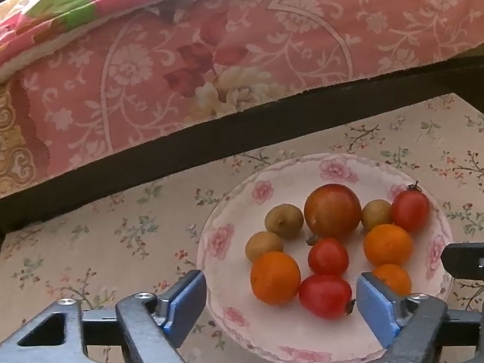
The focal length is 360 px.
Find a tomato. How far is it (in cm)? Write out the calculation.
Location: (327, 256)
Edges: (308, 253), (348, 258)
Size in the image = sqrt((348 - 308)^2 + (258 - 253)^2) = 40 px
True size ≈ 2.8 cm
Distance from the camera = focal length * true size / size in the image = 360 * 2.8 / 40 = 25.2 cm
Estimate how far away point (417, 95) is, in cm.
37.4
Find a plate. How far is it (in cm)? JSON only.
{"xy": [288, 336], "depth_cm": 22.0}
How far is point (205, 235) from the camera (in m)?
0.26
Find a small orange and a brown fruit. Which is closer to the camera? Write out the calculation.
Small orange: at (275, 273), depth ≈ 22.8 cm
Brown fruit: at (261, 241), depth ≈ 25.2 cm
Compare the depths: 22.8 < 25.2
Closer to the camera: small orange
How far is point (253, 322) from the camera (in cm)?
22.5
